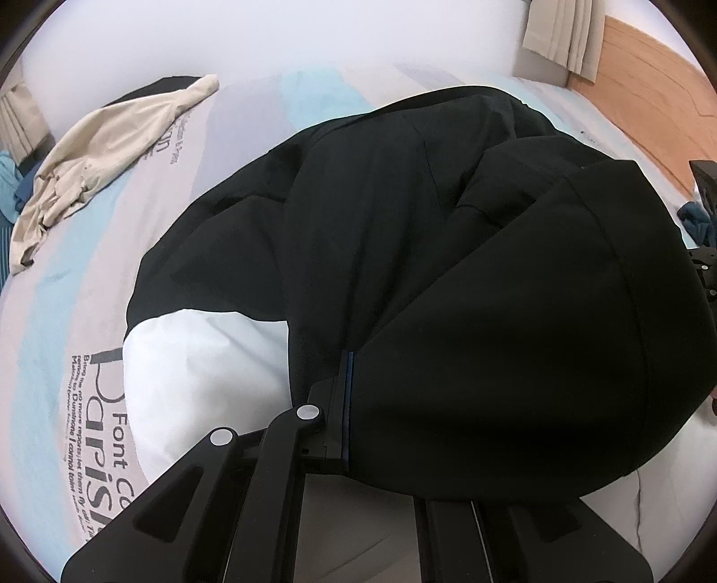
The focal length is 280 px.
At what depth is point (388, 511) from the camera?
0.302 ft

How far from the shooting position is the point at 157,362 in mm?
90

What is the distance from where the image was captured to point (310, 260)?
11.7 cm

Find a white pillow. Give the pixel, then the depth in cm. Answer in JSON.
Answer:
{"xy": [197, 359], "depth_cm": 9.5}

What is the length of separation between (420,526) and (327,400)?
5.1cm

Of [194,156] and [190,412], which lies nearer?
[190,412]

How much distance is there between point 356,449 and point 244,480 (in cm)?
3.4

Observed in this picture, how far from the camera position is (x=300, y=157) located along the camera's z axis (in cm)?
15.4

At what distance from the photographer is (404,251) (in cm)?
11.6

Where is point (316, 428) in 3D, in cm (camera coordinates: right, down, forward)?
(-1.2, 3.9, 7.6)

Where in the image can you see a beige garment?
(103, 148)

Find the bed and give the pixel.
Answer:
(54, 314)

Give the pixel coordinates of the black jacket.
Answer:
(448,251)

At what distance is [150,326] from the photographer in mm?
100

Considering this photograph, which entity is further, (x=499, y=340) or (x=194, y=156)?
(x=194, y=156)

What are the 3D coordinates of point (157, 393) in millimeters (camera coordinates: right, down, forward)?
(-77, 37, 83)

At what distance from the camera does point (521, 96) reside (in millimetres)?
531

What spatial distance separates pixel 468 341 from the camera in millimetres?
65

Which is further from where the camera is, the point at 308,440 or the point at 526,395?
the point at 308,440

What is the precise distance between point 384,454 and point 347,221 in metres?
0.092

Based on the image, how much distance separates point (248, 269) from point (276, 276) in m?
0.015
